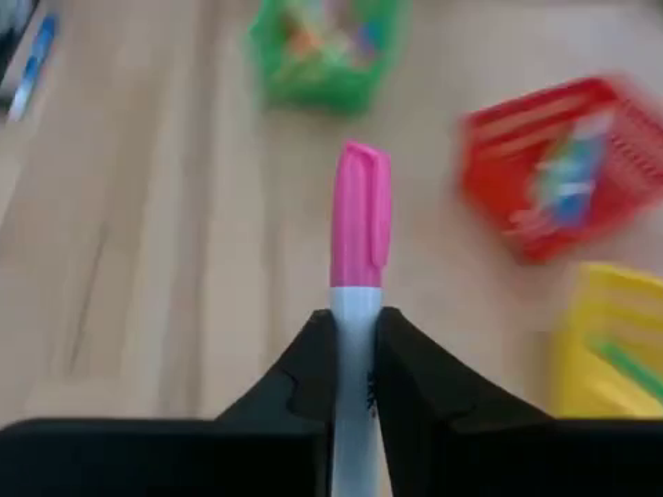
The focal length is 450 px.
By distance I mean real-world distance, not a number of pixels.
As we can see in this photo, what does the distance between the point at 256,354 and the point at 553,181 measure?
25.3 centimetres

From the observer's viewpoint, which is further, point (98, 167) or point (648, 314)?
point (98, 167)

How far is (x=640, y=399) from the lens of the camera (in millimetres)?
250

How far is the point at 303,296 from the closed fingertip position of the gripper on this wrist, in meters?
0.167

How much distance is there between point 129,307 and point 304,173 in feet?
0.498

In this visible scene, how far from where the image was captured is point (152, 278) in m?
0.266

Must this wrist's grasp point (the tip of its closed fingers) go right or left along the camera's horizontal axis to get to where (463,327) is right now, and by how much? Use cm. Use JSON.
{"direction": "right", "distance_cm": 7.6}

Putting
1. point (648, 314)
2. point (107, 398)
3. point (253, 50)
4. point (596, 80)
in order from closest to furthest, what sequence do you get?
point (107, 398) < point (648, 314) < point (596, 80) < point (253, 50)

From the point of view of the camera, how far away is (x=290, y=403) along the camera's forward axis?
0.203 ft

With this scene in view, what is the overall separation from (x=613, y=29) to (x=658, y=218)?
0.841ft

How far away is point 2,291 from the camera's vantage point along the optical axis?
248mm

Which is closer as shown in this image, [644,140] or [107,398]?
[107,398]

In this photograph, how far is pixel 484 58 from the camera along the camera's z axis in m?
0.433

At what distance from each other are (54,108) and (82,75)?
0.041 metres

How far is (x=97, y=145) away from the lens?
31.6cm

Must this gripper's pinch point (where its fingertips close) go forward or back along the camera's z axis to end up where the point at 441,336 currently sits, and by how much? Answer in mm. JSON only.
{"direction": "forward", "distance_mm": 164}

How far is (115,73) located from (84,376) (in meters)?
0.252

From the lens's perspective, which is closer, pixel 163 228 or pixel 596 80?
pixel 163 228

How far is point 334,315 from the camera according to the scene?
100mm

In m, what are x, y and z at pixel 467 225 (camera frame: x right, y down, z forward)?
(0.095, -0.016, 0.322)

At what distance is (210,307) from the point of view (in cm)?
26.2

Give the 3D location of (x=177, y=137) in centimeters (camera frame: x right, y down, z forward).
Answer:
(-11.6, -8.4, 33.1)

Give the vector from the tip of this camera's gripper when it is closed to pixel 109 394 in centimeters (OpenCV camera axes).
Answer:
(-12.1, 5.8, 11.8)

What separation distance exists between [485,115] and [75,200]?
28.2 centimetres

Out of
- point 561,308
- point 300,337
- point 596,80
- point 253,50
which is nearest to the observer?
point 300,337

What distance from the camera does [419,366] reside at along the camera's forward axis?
0.074 metres

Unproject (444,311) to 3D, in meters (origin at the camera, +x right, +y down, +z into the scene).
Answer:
(0.069, 0.039, 0.283)
